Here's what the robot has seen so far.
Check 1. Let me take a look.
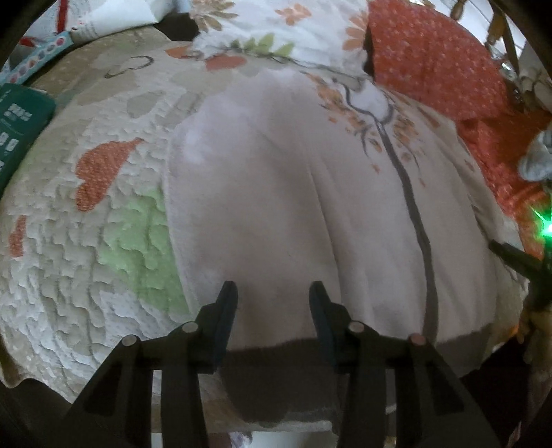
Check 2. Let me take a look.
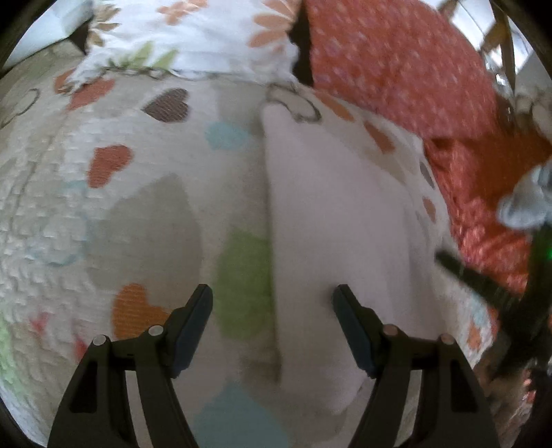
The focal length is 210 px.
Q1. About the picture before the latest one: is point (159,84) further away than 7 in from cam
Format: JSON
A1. {"answer": true}

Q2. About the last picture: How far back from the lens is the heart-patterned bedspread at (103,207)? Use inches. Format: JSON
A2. {"answer_in": 6.2}

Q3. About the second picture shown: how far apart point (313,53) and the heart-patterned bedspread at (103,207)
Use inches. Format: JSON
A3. {"answer_in": 18.9}

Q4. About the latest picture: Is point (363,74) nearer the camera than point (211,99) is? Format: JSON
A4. {"answer": false}

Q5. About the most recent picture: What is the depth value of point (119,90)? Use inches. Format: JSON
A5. {"answer_in": 8.2}

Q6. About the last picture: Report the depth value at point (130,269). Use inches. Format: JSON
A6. {"answer_in": 5.9}

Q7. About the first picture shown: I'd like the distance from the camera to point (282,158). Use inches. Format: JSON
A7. {"answer_in": 8.1}

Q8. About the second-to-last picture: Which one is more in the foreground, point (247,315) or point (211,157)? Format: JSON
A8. {"answer": "point (247,315)"}

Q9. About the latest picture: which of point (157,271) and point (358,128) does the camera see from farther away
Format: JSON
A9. {"answer": "point (358,128)"}

